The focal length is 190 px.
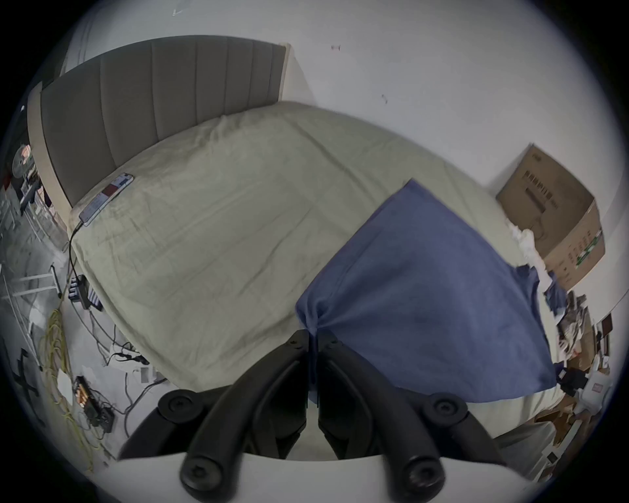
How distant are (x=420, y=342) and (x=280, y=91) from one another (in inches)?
50.00

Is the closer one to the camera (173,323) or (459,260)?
(173,323)

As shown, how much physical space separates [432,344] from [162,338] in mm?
301

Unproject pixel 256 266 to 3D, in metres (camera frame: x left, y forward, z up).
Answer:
(0.065, 0.203, -0.016)

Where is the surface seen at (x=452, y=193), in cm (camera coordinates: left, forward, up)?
(-44.7, 47.8, 19.1)

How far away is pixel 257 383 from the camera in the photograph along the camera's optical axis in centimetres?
5.6

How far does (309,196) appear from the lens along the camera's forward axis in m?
0.30

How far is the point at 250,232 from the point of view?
23.0 centimetres

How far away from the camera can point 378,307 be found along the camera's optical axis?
0.20 metres

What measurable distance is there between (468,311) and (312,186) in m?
0.34

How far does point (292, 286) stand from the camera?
197 millimetres

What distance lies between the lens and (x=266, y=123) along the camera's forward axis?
0.51 metres

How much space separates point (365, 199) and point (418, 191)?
17.9 centimetres

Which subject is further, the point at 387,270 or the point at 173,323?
the point at 387,270

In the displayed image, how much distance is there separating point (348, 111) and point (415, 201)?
84.7 centimetres

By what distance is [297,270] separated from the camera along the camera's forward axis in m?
0.21

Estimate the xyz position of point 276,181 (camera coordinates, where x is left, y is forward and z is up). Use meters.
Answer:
(0.067, 0.307, 0.125)

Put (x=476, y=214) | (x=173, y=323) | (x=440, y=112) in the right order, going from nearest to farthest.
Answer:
(x=173, y=323), (x=476, y=214), (x=440, y=112)

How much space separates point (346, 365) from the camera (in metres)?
0.07

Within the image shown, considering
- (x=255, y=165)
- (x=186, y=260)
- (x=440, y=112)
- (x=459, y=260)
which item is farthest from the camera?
(x=440, y=112)

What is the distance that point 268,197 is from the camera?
277mm

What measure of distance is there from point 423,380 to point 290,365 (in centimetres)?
18.1

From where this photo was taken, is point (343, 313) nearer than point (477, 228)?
Yes
